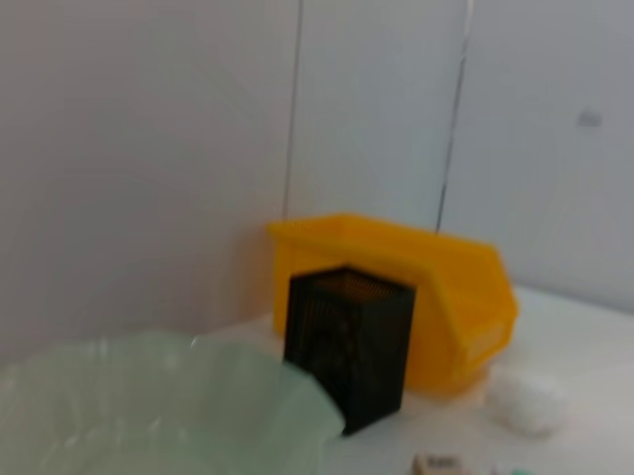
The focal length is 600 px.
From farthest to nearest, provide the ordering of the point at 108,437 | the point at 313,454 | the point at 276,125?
the point at 276,125 > the point at 108,437 > the point at 313,454

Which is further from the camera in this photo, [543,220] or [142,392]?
[543,220]

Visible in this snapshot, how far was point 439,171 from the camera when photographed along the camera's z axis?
0.98 meters

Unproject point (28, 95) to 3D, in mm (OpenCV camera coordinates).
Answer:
(-197, -101, 425)

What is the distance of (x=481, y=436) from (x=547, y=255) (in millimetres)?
507

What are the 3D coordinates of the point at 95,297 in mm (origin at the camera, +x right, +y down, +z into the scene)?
(-178, 48, 503)

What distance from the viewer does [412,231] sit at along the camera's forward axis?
653 millimetres

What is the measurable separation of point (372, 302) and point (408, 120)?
497 millimetres

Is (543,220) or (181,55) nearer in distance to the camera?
(181,55)

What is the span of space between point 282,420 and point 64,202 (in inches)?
9.15

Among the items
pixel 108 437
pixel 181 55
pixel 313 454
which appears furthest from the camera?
pixel 181 55

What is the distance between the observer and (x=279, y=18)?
0.61 meters

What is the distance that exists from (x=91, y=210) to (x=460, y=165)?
64.9 cm

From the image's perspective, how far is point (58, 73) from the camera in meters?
0.44

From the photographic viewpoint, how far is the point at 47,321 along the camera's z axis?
18.60 inches

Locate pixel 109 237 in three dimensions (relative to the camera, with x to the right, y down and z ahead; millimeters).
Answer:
(-166, -3, 501)

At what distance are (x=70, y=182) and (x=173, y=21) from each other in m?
0.16

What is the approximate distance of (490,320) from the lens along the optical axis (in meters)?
0.55

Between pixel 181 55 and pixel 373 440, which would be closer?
pixel 373 440

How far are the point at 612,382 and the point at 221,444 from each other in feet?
1.34

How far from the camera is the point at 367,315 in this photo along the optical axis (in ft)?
1.40

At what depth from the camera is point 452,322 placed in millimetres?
494

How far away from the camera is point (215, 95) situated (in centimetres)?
56.3
